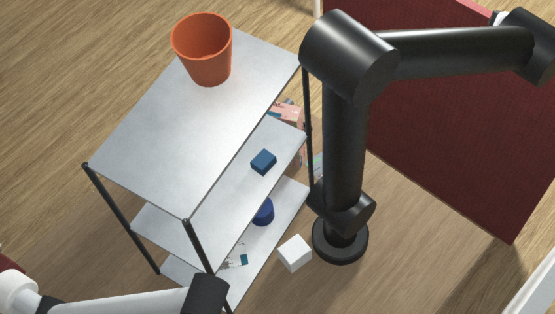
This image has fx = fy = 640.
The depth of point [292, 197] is 136 cm.
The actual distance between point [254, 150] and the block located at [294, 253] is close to 23 cm.
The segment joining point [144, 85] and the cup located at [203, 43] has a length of 148 cm.
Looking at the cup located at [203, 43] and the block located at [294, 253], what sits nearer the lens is the cup.
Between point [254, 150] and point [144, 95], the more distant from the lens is point [254, 150].
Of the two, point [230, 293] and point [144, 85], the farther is point [144, 85].
